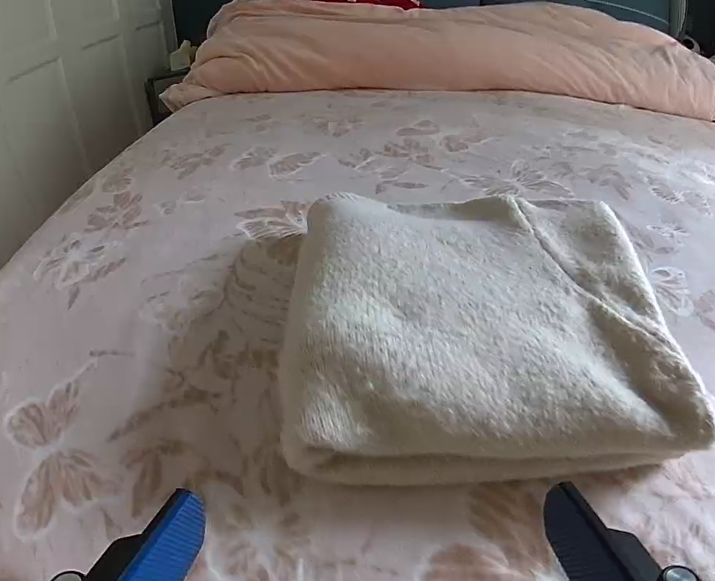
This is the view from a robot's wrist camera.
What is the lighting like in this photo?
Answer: Dim, soft and uneven
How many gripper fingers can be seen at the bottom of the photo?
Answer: Two gripper fingers can be seen, one on the left and one on the right.
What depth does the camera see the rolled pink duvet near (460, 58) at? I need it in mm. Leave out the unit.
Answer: 986
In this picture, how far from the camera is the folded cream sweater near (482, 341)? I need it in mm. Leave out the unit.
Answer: 225
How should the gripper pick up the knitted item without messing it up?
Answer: Grip all of its layers together and lift slowly, keeping it level so that it doesn't unfold.
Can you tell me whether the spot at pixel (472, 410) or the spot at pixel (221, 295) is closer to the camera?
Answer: spot at pixel (472, 410)
